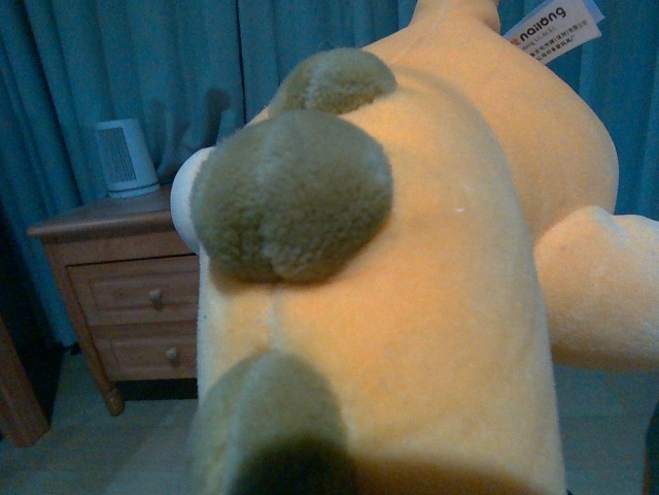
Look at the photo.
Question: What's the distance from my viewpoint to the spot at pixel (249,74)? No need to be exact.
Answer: 1.05 metres.

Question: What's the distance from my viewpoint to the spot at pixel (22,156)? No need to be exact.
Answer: 1.15 metres.

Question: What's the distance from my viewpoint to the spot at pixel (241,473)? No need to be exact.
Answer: 0.06 metres.

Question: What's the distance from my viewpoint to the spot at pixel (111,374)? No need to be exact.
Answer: 0.99 metres.

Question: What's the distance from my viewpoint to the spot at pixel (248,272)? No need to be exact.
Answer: 0.07 metres.

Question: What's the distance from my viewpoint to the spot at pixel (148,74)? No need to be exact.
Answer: 1.05 metres.

